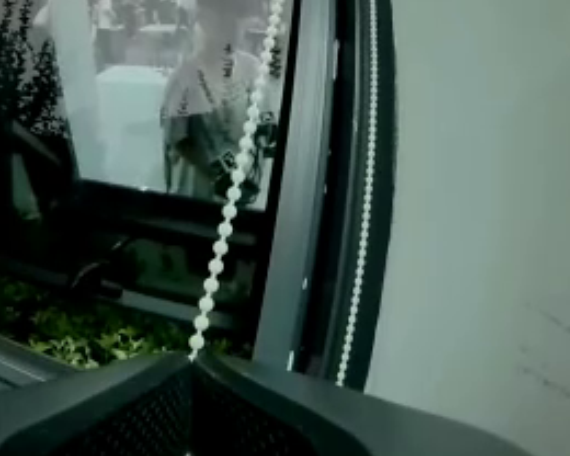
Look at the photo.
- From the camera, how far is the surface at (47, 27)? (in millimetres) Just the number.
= 446
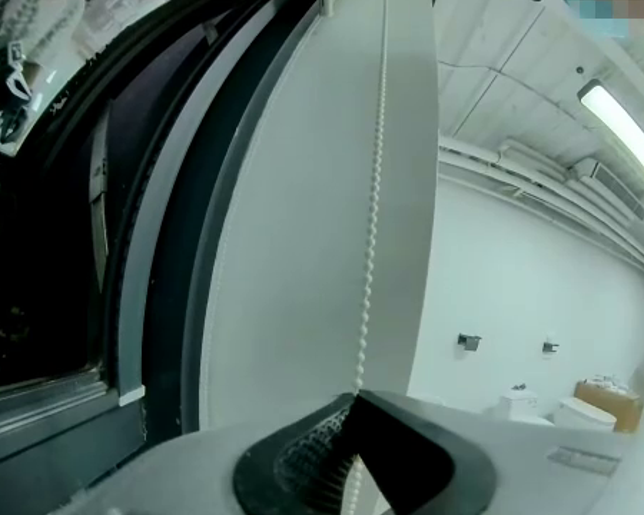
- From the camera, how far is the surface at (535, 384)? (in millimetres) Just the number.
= 1259
